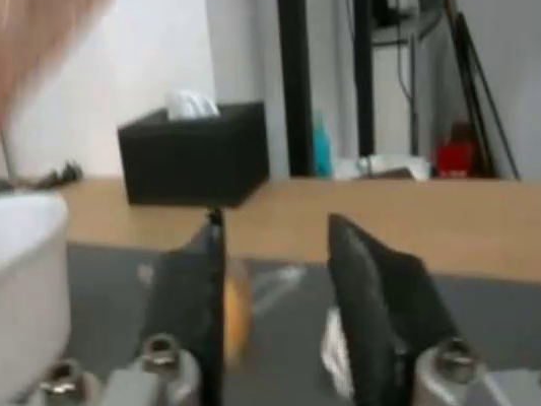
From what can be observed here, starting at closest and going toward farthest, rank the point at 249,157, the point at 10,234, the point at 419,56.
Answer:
the point at 10,234
the point at 249,157
the point at 419,56

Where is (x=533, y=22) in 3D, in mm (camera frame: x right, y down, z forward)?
(1325, -681, 2647)

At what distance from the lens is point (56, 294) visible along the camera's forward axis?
0.419 m

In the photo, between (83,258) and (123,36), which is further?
(123,36)

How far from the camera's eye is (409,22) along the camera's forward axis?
1994mm

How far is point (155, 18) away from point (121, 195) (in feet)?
0.758

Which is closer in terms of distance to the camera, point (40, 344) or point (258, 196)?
point (40, 344)

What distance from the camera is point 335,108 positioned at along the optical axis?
54.16 inches

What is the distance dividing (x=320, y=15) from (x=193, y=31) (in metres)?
0.506

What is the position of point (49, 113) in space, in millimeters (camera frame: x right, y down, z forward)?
(-451, -138, 997)

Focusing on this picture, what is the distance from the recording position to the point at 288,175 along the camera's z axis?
1.046 meters

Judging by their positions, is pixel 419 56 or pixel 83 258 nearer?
pixel 83 258

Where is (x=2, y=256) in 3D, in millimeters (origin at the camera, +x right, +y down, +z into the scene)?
(-277, 41, 497)

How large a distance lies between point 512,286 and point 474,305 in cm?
4.2

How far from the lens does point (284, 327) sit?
437 mm

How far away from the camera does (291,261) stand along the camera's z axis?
1.771 feet

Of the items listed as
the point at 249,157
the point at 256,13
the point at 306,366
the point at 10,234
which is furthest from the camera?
the point at 256,13

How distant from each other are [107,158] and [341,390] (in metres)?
0.735

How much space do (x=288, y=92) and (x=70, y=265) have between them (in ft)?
1.558

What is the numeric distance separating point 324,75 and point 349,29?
234mm

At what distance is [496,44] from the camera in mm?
2742

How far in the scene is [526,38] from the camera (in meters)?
2.677

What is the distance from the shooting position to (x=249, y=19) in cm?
93.6
